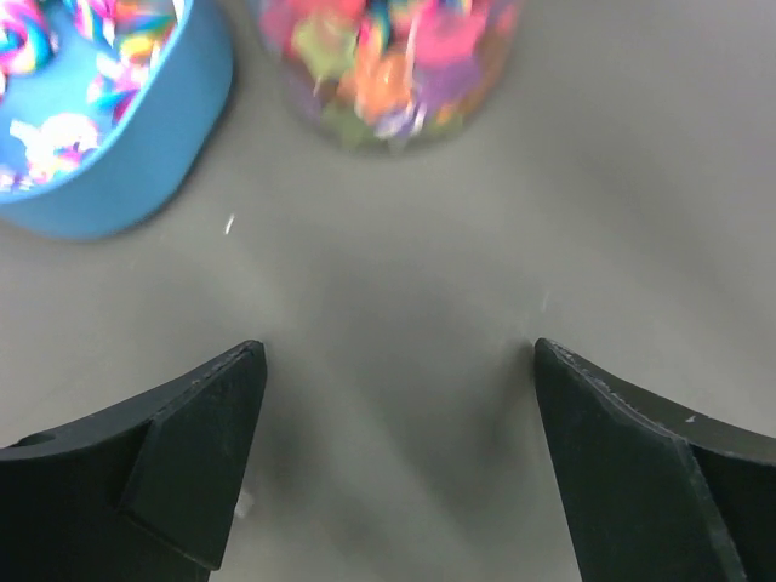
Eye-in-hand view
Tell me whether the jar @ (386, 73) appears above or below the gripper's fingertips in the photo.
Above
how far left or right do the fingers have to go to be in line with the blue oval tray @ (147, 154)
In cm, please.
7.3 cm left
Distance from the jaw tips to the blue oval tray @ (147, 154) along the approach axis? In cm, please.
3.5 cm
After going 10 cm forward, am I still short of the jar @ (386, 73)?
No
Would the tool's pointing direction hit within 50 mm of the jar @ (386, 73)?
No
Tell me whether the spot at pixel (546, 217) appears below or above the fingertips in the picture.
Above
